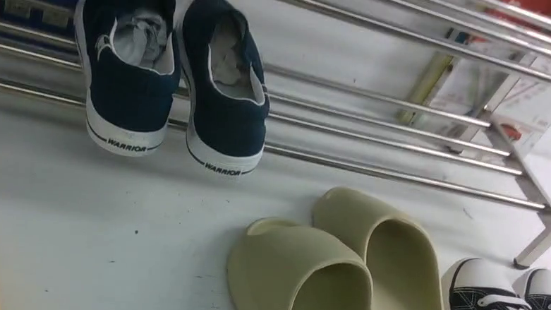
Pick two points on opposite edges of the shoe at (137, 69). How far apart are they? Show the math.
Real size: about 7.7 cm
Endpoints: (84, 73), (179, 67)
Size in pixels = sqrt((179 - 84)^2 + (73 - 67)^2) = 95 px
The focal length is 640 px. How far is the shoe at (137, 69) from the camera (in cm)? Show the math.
Distance = focal length * real size / size in pixels = 640 * 7.7 / 95 = 51.9 cm
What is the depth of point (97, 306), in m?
0.49
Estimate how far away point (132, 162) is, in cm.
62.7
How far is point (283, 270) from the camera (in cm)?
50.3
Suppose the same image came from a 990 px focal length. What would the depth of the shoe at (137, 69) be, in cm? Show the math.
Distance = focal length * real size / size in pixels = 990 * 7.7 / 95 = 80.2 cm
